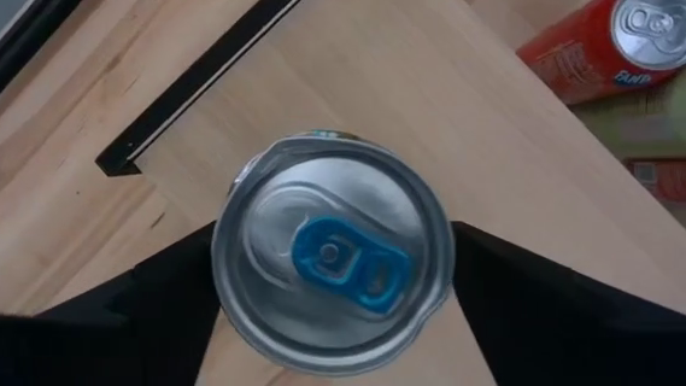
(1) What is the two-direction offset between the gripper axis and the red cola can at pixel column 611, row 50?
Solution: right: 17.0 cm / up: 4.5 cm
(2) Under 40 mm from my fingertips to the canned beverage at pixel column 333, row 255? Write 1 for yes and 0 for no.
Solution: 1
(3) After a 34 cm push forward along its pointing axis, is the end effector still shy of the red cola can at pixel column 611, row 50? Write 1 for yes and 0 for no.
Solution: 0
